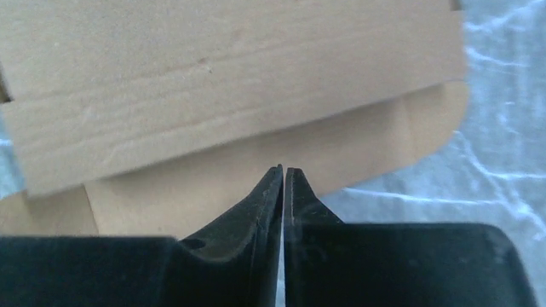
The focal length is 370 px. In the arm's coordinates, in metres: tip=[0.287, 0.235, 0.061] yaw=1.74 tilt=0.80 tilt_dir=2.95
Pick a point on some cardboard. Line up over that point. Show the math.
Cardboard: pixel (186, 38)
Going straight down, the gripper lands at: (256, 153)
Offset right in the picture ~ -0.037 m
Offset up in the picture ~ 0.053 m
Picture right, in the arm's axes = (cos(yaw), sin(yaw)) = (cos(1.74), sin(1.74)) = (-0.168, 0.986)
Picture up, in the arm's axes = (-sin(yaw), cos(yaw)) = (-0.986, -0.168)
Move = offset right * picture right + offset up * picture up = -0.037 * (-0.168, 0.986) + 0.053 * (-0.986, -0.168) = (-0.046, -0.045) m
New position = tip + move = (0.287, 0.235) + (-0.046, -0.045) = (0.241, 0.190) m
Length of the move = sqrt((-0.046)**2 + (-0.045)**2) = 0.064 m
Already lined up (within 0.02 m)? 0.064 >= 0.02, so no
